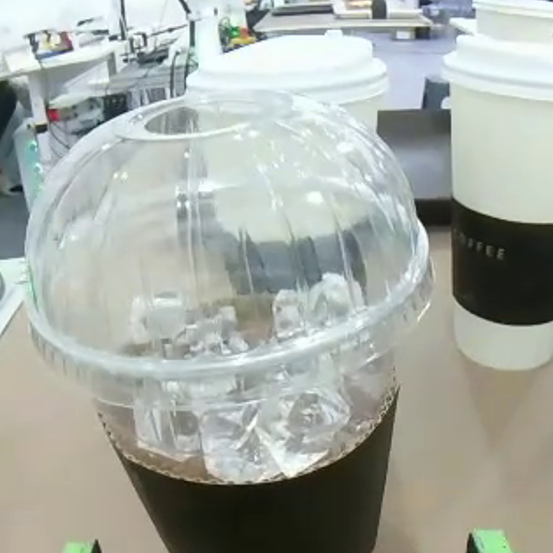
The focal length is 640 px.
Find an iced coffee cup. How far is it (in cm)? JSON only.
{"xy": [230, 269], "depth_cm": 10.6}
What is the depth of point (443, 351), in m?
0.36
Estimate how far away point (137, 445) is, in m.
0.13
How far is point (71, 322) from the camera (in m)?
0.11
